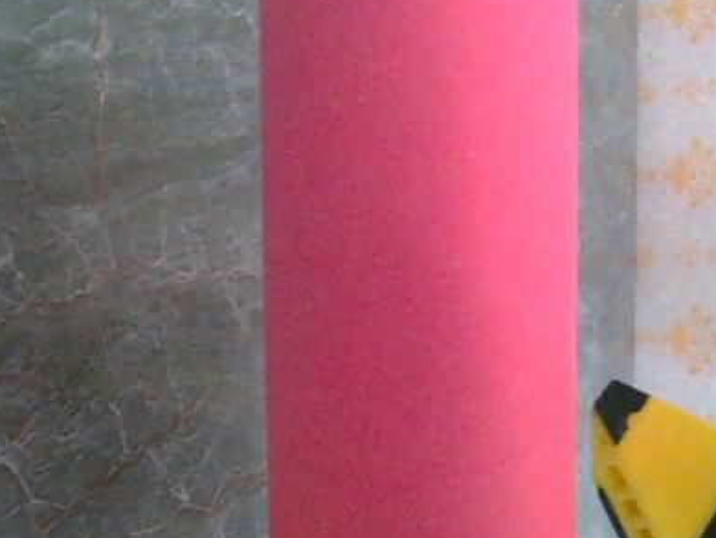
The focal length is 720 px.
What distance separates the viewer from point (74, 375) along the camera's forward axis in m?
0.16

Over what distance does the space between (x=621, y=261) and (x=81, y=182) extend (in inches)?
17.31

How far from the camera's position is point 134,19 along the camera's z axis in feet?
0.56

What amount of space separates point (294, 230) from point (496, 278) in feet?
0.06

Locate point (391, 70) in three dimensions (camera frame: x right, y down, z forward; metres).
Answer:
(0.003, -0.016, 0.061)

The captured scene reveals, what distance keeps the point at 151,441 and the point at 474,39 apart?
13.9 cm

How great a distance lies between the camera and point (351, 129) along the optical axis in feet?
0.20

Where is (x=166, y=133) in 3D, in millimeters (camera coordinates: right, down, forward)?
(-45, -32, 178)

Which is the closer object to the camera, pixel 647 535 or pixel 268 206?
pixel 268 206

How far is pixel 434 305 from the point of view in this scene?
61 mm

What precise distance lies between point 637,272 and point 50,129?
1.827 feet

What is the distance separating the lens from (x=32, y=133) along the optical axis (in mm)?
150

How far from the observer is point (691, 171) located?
1.953 feet

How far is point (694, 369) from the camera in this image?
589 millimetres

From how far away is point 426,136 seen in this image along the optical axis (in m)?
0.06

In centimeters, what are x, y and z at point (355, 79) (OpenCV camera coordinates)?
(0.0, -1.6, 6.2)

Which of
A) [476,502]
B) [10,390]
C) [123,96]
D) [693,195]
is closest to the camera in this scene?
[476,502]

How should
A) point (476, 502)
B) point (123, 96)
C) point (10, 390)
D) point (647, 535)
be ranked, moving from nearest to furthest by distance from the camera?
point (476, 502) < point (10, 390) < point (123, 96) < point (647, 535)

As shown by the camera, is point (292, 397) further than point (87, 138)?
No

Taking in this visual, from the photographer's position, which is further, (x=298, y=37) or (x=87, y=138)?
(x=87, y=138)

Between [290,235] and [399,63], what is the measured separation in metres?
0.02

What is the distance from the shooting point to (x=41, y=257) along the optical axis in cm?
15.1
